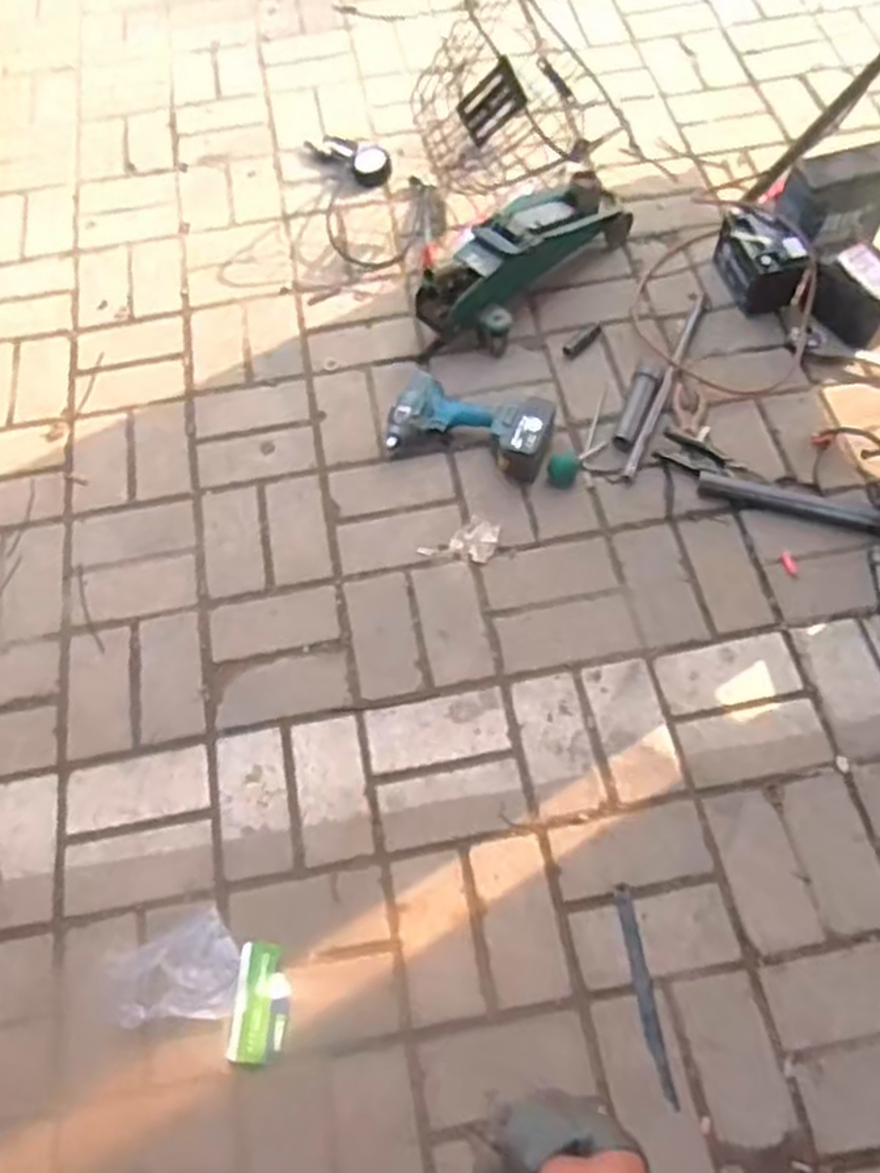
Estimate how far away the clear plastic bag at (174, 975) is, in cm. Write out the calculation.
Opposite edges: (109, 968), (239, 968)
Actual size across the line of sight ≈ 15.3 cm
Size in pixels = 239 - 109 = 130 px
Focal length ≈ 860 px
Depth = focal length · actual size / size in pixels = 860 · 15.3 / 130 = 101.2 cm
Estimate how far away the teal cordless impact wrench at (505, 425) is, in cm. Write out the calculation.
Opposite edges: (390, 409), (552, 443)
Actual size across the line of sight ≈ 25.6 cm
Size in pixels = √((552 - 390)² + (443 - 409)²) = 166 px
Depth = focal length · actual size / size in pixels = 860 · 25.6 / 166 = 132.6 cm
